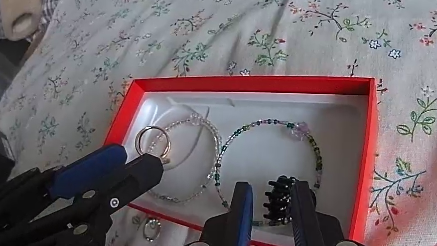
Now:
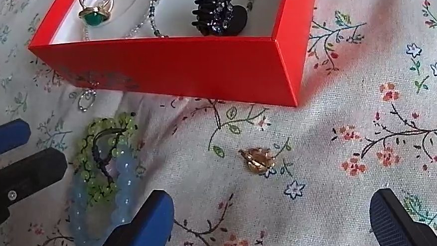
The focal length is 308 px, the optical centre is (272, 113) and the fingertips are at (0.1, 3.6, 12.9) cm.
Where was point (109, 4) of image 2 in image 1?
[167, 150]
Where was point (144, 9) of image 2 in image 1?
[206, 166]
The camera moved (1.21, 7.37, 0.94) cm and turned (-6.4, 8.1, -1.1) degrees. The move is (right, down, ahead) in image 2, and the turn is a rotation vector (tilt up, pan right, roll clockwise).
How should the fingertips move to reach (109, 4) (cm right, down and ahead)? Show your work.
Match in image 1: (167, 150)
Lens distortion: too large to triangulate
Depth by eye: about 18.1 cm
Right of the camera: about -11.2 cm
Down from the camera: about -7.5 cm
From the fingertips = (right, down, depth) - fingertips = (-11.2, -7.5, 18.1) - (0.1, 3.6, 12.9) = (-11.3, -11.1, 5.2) cm
Would the fingertips close on that exact spot? no
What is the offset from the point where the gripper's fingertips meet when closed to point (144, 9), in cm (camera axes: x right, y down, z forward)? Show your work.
Match in image 1: (206, 166)
Lens distortion: too large to triangulate
Depth by eye: about 17.1 cm
Right of the camera: about -7.9 cm
Down from the camera: about -6.4 cm
From the fingertips = (right, down, depth) - fingertips = (-7.9, -6.4, 17.1) - (0.1, 3.6, 12.9) = (-8.0, -10.0, 4.2) cm
Would the fingertips close on that exact spot? no
